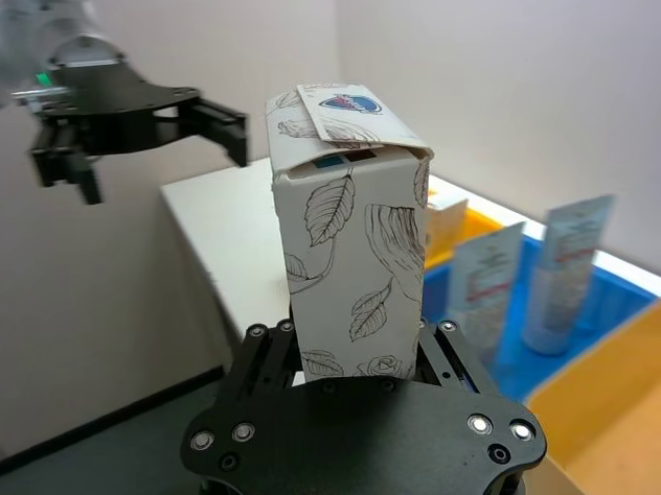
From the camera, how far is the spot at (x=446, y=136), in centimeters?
roughly 75.8 cm

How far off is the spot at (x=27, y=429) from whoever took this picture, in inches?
roughly 41.9 in

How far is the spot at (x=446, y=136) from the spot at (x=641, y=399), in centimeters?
roughly 52.9 cm

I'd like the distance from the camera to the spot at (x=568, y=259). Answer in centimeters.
roughly 36.5 cm

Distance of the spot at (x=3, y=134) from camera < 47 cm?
no

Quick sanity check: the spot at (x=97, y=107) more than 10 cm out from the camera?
yes

